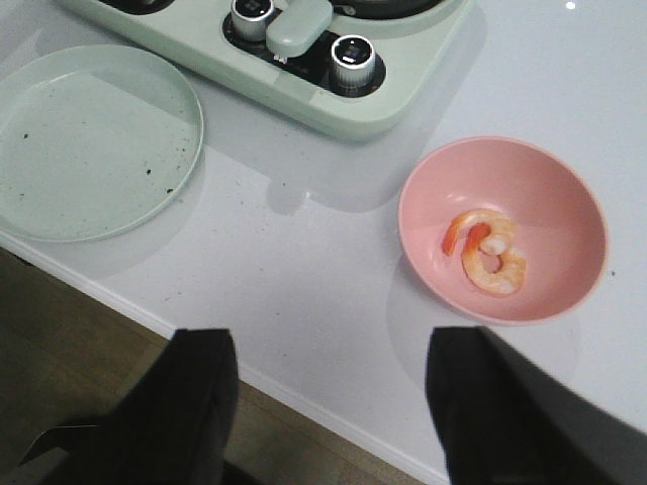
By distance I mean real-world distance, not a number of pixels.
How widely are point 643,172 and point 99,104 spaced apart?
0.456 meters

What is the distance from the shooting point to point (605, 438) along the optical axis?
2.81 inches

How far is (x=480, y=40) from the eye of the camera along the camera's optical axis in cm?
47.1

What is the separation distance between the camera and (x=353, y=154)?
413 mm

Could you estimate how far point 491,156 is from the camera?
359 millimetres

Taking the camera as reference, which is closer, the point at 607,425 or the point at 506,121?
the point at 607,425

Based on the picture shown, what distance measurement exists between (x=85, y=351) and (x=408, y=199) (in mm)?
984

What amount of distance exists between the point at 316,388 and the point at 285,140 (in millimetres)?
201

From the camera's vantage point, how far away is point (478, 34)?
0.474 m

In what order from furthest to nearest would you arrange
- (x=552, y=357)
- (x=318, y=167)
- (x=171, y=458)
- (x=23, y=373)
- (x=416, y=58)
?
(x=23, y=373)
(x=318, y=167)
(x=416, y=58)
(x=552, y=357)
(x=171, y=458)

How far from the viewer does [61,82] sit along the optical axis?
43.3 cm

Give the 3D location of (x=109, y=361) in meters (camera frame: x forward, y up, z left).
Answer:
(1.081, -0.281, 0.454)

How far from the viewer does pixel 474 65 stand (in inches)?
18.01

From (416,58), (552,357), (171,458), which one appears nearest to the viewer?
(171,458)

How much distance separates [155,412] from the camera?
0.275 feet

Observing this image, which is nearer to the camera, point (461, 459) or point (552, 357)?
point (461, 459)

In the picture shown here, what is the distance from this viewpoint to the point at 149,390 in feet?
0.295

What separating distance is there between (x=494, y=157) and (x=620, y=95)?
0.179 meters

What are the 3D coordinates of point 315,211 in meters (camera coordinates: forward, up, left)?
(0.390, 0.015, 0.003)

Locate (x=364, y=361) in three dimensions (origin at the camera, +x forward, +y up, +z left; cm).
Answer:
(34.2, -9.0, -3.0)

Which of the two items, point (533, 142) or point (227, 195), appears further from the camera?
point (533, 142)

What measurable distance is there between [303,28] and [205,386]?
0.298m

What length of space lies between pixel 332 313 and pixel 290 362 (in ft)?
0.146
